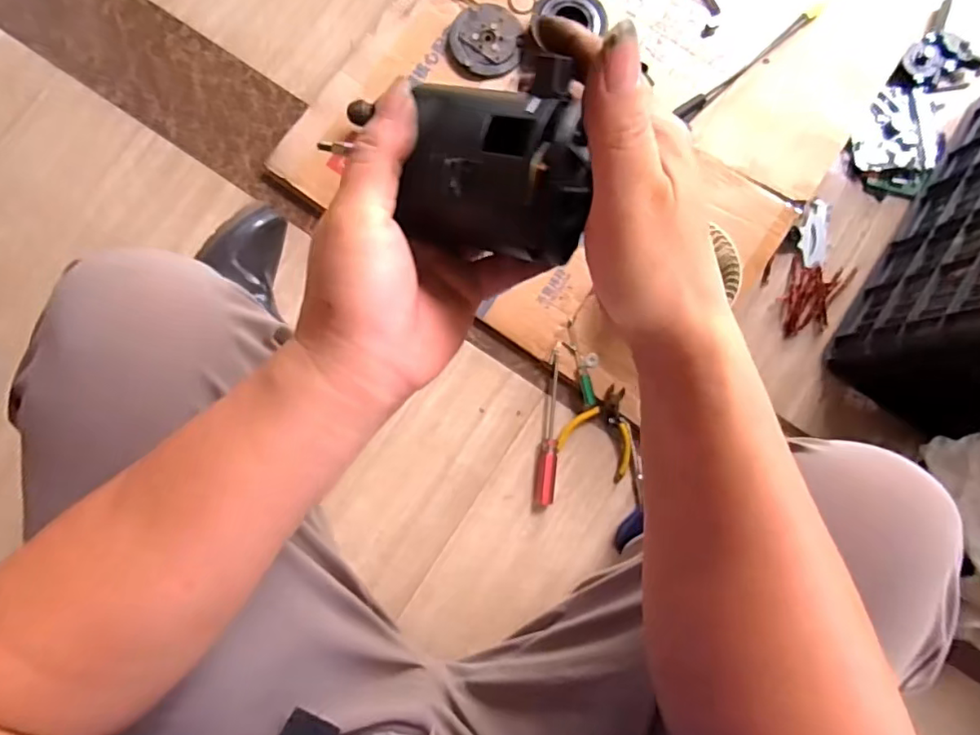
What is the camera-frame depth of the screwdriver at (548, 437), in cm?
75.5
